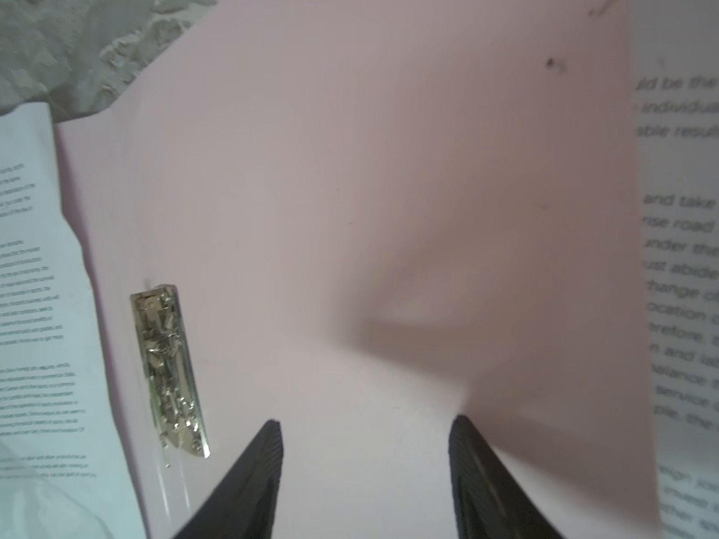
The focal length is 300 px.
Prompt: The pink cover at (354, 167) is fixed in place; which horizontal direction should the small silver metal clip be shifted to reach it?
Response: right

Prompt: The pink cover at (354, 167) doesn't move, so does the small silver metal clip have to travel farther from the camera or closer to the camera to get to it?
Response: closer

Prompt: Which way in the image should the gripper move, vertically, to back off from the pink cover at (354, 167)? Reply with up or down.
Response: down

Prompt: In image coordinates, must the small silver metal clip move up or down to reach the pink cover at (354, 167)?
Response: up

